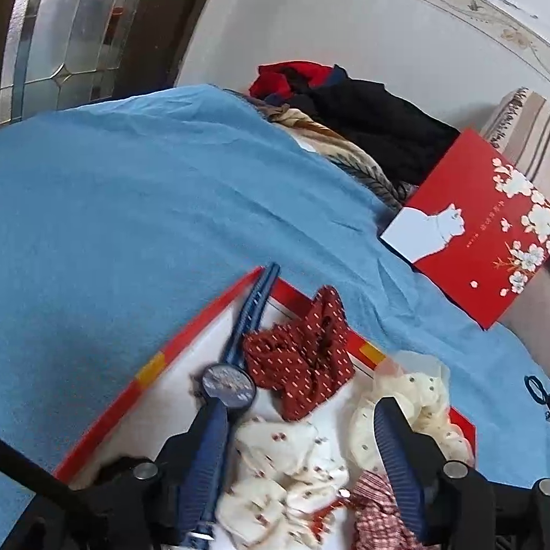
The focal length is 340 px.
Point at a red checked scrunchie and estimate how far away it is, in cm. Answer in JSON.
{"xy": [299, 357], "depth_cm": 23.5}
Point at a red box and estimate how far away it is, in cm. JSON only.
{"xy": [478, 227], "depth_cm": 44.3}
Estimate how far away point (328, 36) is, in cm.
65.6
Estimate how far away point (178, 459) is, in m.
0.081
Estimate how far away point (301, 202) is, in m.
0.443
